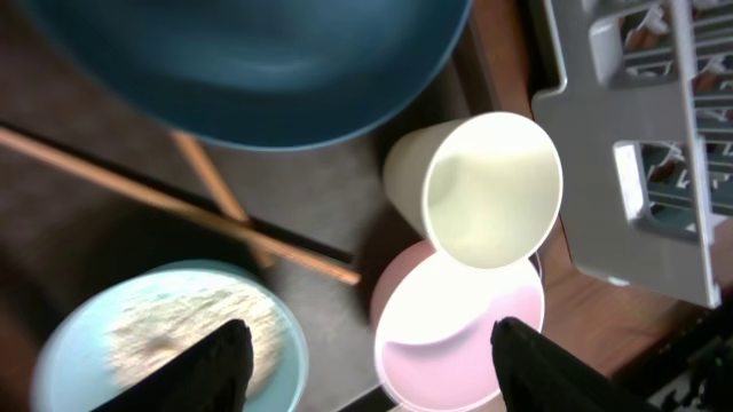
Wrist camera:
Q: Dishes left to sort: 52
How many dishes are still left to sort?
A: There are 52 dishes left to sort.
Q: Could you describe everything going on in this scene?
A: A white cup and a pink cup sit close together on a dark surface, with a dark blue bowl above them and a pale blue bowl holding something beige at the lower left. Two thin brown sticks cross each other on the left, and a grey plastic rack or basket with openings stands at the right. Two black gripper fingers reach in from the bottom edge.
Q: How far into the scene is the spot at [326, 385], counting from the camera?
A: 264 millimeters.
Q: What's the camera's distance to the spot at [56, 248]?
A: 196 millimeters.
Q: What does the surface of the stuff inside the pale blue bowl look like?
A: It looks beige and lumpy or grainy, with a small dark spot.
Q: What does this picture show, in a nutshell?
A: It shows a robot gripper's view of cups, bowls, crossed sticks and a grey rack on a dark surface.
